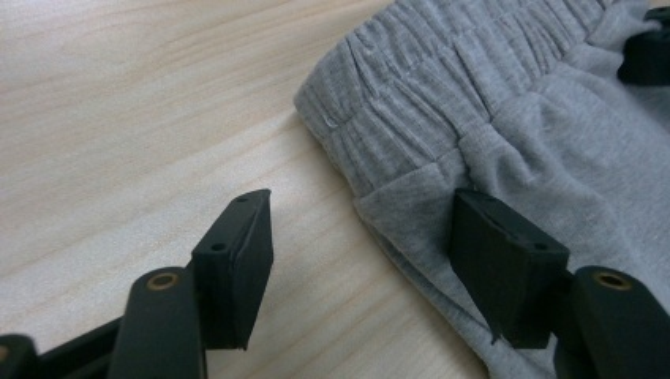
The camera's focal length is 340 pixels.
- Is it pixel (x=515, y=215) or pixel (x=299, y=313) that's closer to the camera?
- Pixel (x=515, y=215).
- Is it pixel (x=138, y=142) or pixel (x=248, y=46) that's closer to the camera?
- Pixel (x=138, y=142).
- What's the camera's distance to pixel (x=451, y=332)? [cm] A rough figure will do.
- 13 cm.
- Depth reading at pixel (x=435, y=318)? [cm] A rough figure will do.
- 13 cm.
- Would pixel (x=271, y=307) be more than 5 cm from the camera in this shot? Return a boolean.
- True
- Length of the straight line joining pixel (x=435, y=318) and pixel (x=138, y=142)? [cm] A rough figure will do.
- 12 cm.
